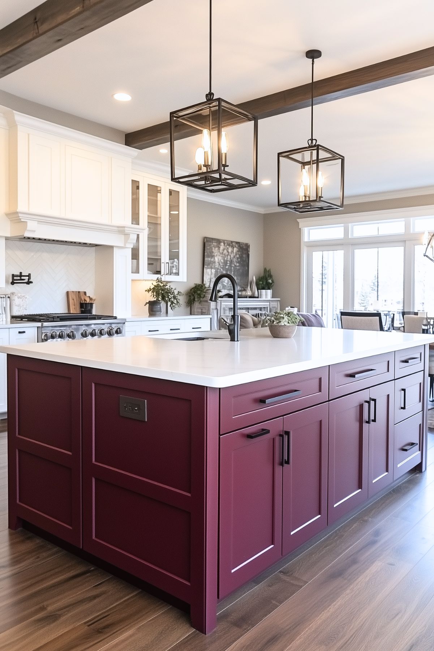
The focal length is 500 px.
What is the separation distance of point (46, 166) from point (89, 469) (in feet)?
11.3

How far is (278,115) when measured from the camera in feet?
15.1

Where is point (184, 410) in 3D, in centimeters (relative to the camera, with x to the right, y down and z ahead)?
(-11, 29, 172)

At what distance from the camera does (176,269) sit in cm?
660

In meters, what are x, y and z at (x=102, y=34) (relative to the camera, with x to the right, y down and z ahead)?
(-0.76, -1.93, 3.30)

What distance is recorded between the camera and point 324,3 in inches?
116

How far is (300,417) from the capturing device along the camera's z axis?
2.09 meters

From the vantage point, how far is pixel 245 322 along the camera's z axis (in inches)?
196

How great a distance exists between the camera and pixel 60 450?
2.18 metres

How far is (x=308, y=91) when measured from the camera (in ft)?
13.3

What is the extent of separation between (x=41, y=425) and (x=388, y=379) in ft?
6.24

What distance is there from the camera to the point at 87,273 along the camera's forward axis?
18.6 feet

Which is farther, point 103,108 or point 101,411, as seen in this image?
point 103,108

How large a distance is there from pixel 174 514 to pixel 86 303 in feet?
12.8

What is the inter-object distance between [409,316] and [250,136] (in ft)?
8.96

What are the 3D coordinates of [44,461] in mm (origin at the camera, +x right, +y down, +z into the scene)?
(-783, 620, 2264)

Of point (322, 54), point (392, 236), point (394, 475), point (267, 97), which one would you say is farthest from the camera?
point (392, 236)

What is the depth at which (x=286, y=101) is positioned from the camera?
418cm

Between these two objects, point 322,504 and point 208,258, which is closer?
point 322,504

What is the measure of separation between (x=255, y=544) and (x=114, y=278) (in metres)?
4.12

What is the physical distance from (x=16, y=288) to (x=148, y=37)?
2804 millimetres

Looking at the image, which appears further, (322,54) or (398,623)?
(322,54)

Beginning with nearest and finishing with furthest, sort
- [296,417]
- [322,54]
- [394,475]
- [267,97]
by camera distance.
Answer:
[296,417] < [394,475] < [322,54] < [267,97]
